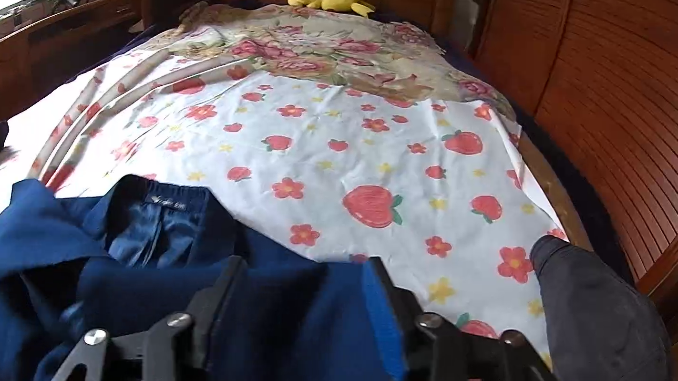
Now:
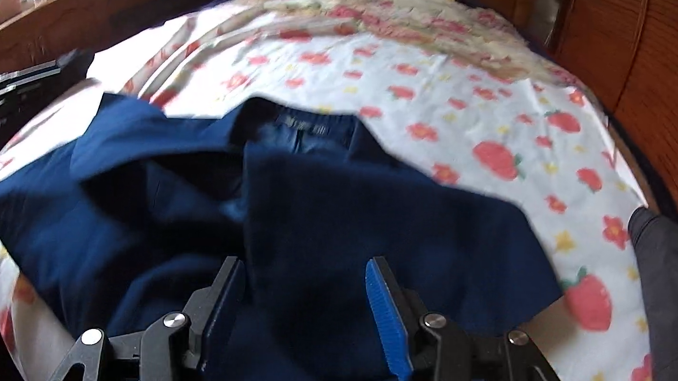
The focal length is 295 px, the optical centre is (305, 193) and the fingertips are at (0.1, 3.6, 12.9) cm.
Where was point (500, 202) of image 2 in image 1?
[348, 266]
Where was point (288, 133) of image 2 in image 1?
[153, 213]
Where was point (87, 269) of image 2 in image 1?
[9, 354]
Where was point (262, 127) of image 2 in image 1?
[132, 207]
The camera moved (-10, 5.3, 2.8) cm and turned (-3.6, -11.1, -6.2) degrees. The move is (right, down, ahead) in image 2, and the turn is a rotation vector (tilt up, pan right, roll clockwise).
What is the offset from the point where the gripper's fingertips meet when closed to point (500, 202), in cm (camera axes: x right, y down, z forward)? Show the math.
In image 1: (348, 266)
Lens distortion: too large to triangulate
Estimated depth ~ 21.8 cm
Right of the camera ~ 17.2 cm
Down from the camera ~ 0.9 cm
From the fingertips = (right, down, depth) - fingertips = (17.2, 0.9, 21.8) - (0.1, 3.6, 12.9) = (17.1, -2.7, 8.9) cm
Would the fingertips close on that exact spot? no
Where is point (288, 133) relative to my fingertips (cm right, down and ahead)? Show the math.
In image 1: (153, 213)
Lens distortion: too large to triangulate
Estimated depth ~ 32.5 cm
Right of the camera = (x - centre x) * depth / focal length = (288 - 305) * 32.5 / 295 = -1.9 cm
Down from the camera = (y - centre y) * depth / focal length = (133 - 193) * 32.5 / 295 = -6.6 cm
From the fingertips = (right, down, depth) - fingertips = (-1.9, -6.6, 32.5) - (0.1, 3.6, 12.9) = (-2.0, -10.2, 19.6) cm
Would the fingertips close on that exact spot? no
